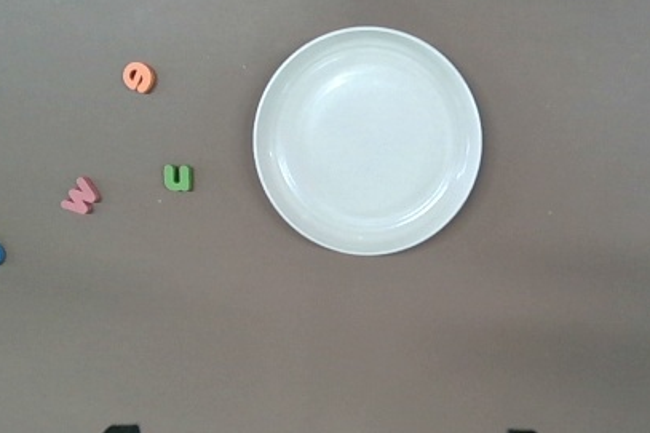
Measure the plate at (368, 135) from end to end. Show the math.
Actual size ≈ 19.9 cm
Endpoints: (368, 27), (368, 254)
Size in the image = 254 − 27 = 227 px
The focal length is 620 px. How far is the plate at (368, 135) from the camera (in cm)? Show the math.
Depth = focal length × actual size / size in the image = 620 × 19.9 / 227 = 54.4 cm
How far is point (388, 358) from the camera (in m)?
0.60
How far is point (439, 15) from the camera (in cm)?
53.7
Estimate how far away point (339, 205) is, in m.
0.57
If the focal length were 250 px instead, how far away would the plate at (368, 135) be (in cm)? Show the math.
Depth = focal length × actual size / size in the image = 250 × 19.9 / 227 = 21.9 cm
